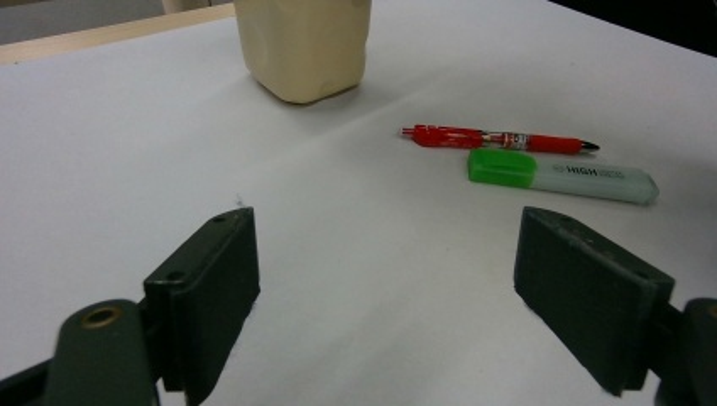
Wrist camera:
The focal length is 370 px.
Prompt: Can you estimate how far the highlighter near x=499, y=166 is from the red pen near x=428, y=136 in centimeters? Roughly is fine.
Response: 6 centimeters

Prompt: What is the true length of the highlighter near x=499, y=166, not its size in pixels in centimeters? Roughly is fine.
Response: 12 centimeters

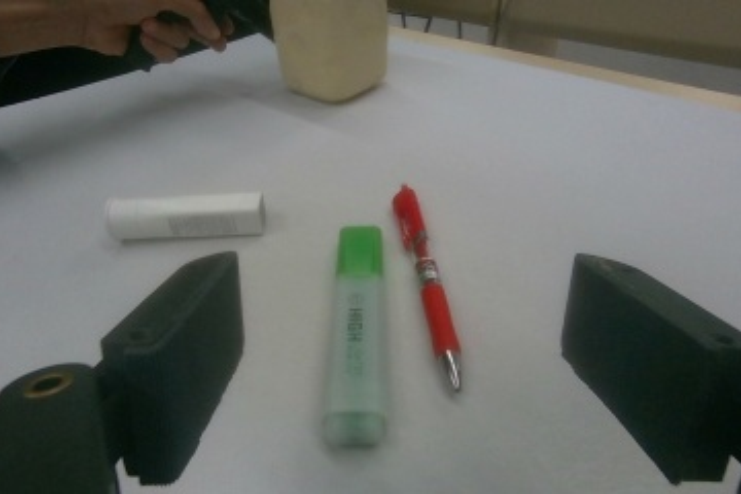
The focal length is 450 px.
Prompt: Can you estimate how far the green highlighter near x=355, y=418 is from the white cylindrical tube near x=225, y=215 in centimeters? Roughly is fine.
Response: 15 centimeters

Prompt: What is the true length of the white cylindrical tube near x=225, y=215, not its size in pixels in centimeters? Roughly is fine.
Response: 9 centimeters

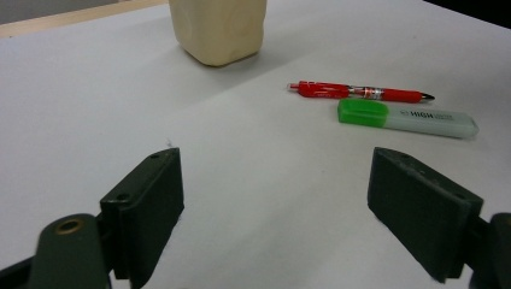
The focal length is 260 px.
Prompt: Can you estimate how far the highlighter near x=360, y=111 is from the red pen near x=312, y=89 in centimeters? Roughly is fine.
Response: 5 centimeters

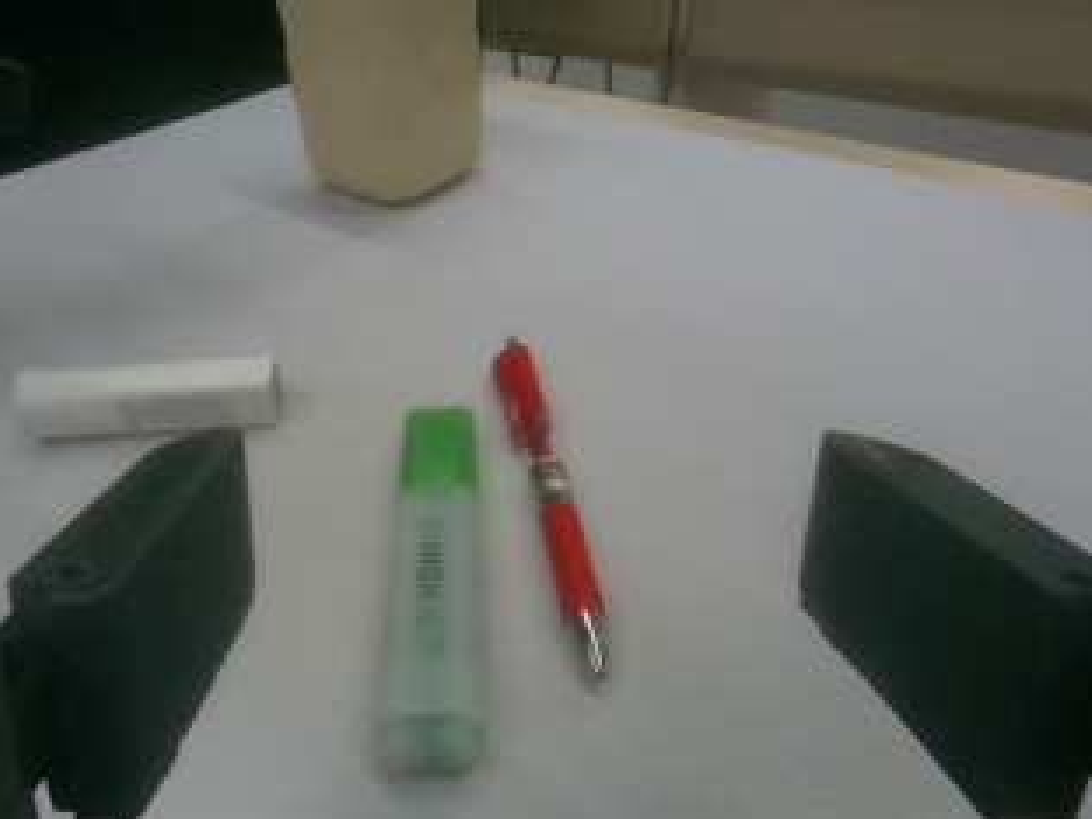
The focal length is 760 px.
Prompt: Can you estimate how far the green highlighter near x=428, y=733 is from the white cylindrical tube near x=215, y=393 in centimeters? Roughly is fine.
Response: 15 centimeters

